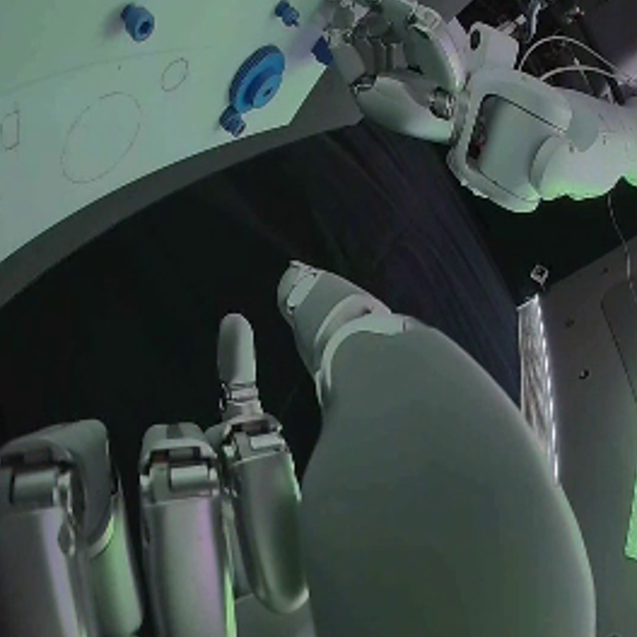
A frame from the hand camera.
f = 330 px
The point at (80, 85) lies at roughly 14.3 cm from the camera.
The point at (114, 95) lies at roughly 17.2 cm from the camera.
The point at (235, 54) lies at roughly 24.2 cm from the camera.
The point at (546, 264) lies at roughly 251.9 cm from the camera.
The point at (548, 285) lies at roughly 256.1 cm from the camera.
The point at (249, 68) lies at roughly 26.3 cm from the camera.
